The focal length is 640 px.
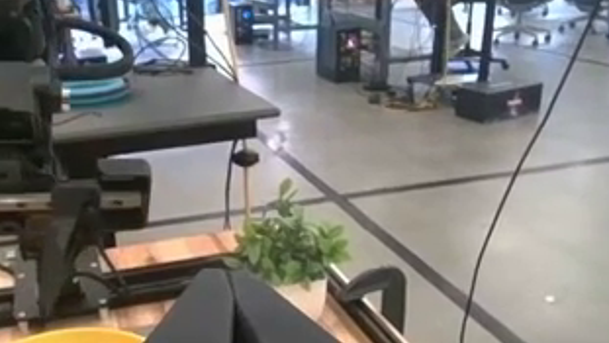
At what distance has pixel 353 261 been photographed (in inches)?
106.43

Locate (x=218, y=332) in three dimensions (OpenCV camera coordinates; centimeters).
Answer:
(-1.1, 2.0, 7.9)

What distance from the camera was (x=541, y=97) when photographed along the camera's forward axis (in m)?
4.837

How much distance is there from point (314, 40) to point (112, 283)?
5.762 meters

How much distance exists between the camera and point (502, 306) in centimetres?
243.8

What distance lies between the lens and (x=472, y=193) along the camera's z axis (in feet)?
11.196

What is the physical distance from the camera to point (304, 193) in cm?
338.5

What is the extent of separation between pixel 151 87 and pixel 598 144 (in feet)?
10.808

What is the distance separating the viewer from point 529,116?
462.7 centimetres

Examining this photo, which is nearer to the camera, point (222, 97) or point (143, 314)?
point (143, 314)

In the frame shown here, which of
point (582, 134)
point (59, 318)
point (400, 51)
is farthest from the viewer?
point (400, 51)

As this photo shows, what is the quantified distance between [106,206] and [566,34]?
20.773 feet

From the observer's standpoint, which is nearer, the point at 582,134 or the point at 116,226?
the point at 116,226

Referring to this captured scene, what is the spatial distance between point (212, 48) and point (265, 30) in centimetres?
465.6

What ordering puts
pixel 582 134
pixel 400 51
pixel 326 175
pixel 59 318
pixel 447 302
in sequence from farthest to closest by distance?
pixel 400 51
pixel 582 134
pixel 326 175
pixel 447 302
pixel 59 318

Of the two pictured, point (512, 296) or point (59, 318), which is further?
point (512, 296)

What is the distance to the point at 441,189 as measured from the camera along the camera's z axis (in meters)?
3.435

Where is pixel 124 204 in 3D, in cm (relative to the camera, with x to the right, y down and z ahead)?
(-11.6, 2.1, 39.7)

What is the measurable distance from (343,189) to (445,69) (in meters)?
2.027

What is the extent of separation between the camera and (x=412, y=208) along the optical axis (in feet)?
10.572

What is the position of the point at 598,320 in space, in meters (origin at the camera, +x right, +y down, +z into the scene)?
(0.977, 0.510, 2.384)

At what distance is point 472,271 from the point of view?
2.670 m

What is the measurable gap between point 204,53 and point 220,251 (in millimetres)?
781
